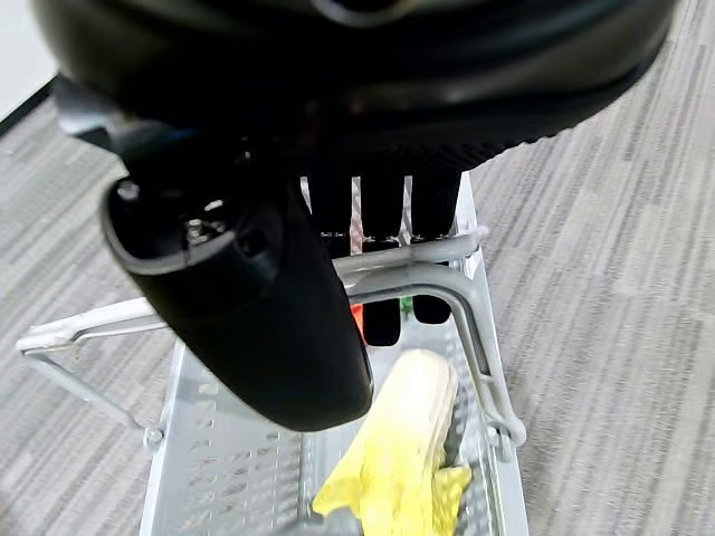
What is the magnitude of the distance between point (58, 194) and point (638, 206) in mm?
1720

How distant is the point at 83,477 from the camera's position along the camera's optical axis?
25.67 inches

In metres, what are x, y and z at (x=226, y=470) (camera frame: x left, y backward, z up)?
(0.119, -0.308, -0.176)

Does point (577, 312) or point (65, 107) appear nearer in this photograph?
point (65, 107)

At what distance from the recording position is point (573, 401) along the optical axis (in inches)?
20.58

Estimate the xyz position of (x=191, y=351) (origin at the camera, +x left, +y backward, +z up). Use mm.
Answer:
(31, -63, -14)

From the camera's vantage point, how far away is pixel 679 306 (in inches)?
21.70

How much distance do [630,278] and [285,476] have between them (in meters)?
0.64

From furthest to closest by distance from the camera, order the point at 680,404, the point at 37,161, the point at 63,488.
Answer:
the point at 37,161
the point at 63,488
the point at 680,404

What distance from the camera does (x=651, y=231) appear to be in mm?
622

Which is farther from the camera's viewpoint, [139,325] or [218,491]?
[218,491]

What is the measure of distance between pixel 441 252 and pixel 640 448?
0.59 metres

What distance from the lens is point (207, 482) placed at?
0.950ft

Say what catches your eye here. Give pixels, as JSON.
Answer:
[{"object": "cabbage", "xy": [402, 450]}]

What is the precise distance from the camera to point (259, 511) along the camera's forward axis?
33.7cm

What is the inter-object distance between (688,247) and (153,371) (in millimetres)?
1074

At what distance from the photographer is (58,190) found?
48.14 inches

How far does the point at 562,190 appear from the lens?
709 mm
